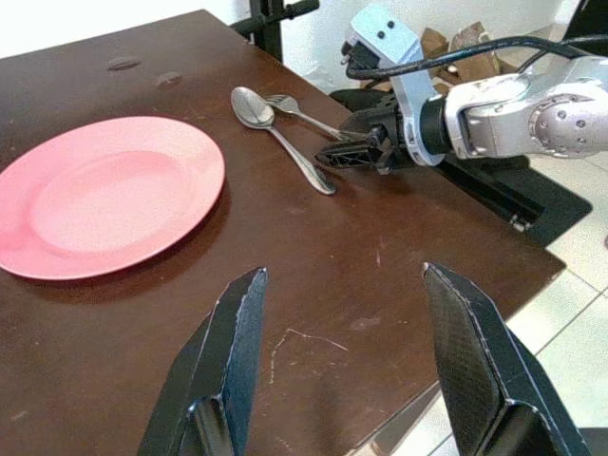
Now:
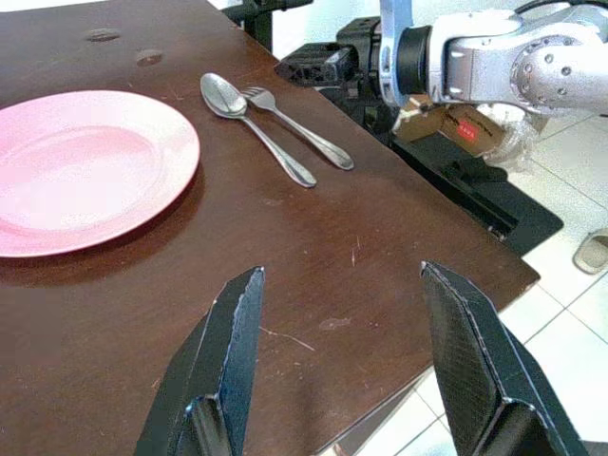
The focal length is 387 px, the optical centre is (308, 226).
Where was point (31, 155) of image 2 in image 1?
[71, 183]
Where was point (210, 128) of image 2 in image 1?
[234, 143]
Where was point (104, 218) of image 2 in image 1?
[141, 238]
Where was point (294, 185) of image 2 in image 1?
[316, 193]
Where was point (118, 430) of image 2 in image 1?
hidden
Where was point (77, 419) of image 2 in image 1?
[135, 424]
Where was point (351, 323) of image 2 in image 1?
[380, 322]
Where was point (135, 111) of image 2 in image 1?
[161, 134]
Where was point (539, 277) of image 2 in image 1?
[565, 266]
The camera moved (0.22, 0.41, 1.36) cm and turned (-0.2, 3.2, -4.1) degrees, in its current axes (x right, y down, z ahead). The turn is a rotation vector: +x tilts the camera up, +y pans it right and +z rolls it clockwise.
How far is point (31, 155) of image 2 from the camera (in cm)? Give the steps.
Match in image 1: (71, 183)
Lens distortion: small
Corrected for the turn = (71, 183) rotated by (0.2, -3.2, 4.1) degrees = (44, 162)
Disparity in x = 44 - 31 = 13 px
Pixels from centre = 44 - 308 = -264 px
Depth = (focal length · move right - pixels from centre · move ahead) / disparity = (387 · 0.22 - (-264) · 1.36) / 13 = (85.14 - (-359.04)) / 13 = 444.18 / 13 = 34.2 cm
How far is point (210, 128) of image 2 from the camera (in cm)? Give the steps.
Match in image 1: (234, 143)
Lens distortion: small
Corrected for the turn = (234, 143) rotated by (0.2, -3.2, 4.1) degrees = (218, 135)
Disparity in x = 218 - 210 = 8 px, too small to triangulate
Estimated depth ≈ 38.7 cm
